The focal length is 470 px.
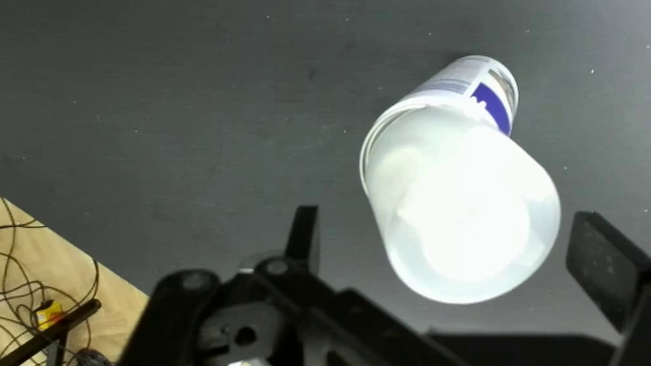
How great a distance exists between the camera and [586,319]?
0.369 meters

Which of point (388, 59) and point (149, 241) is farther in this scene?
point (149, 241)

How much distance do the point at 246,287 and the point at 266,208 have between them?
34.8 centimetres

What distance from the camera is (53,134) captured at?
1.784 feet

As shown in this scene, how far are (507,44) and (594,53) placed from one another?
0.056m

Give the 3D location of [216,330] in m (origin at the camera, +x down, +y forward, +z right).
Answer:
(0.033, 0.109, -0.024)

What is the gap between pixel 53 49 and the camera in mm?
497

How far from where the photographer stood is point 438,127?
175mm

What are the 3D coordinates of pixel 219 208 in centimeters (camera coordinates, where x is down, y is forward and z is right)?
(2.5, 48.5, -10.5)

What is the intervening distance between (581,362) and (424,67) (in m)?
0.291

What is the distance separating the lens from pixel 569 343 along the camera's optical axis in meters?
0.092

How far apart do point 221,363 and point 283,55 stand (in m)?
0.316

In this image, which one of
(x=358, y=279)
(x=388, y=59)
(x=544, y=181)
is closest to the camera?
(x=544, y=181)

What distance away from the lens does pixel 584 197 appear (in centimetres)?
33.6

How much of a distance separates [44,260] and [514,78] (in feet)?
7.064

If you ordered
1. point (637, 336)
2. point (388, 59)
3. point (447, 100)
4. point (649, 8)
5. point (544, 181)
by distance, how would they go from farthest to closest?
point (388, 59)
point (649, 8)
point (447, 100)
point (544, 181)
point (637, 336)

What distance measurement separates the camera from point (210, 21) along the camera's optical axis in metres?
0.410

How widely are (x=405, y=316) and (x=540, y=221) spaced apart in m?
0.312

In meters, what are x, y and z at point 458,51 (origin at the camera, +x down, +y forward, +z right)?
(-0.096, 0.335, 0.097)

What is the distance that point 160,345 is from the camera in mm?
90

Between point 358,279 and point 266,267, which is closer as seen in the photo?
point 266,267

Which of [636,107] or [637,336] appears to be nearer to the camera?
[637,336]

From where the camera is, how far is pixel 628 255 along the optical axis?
0.123m
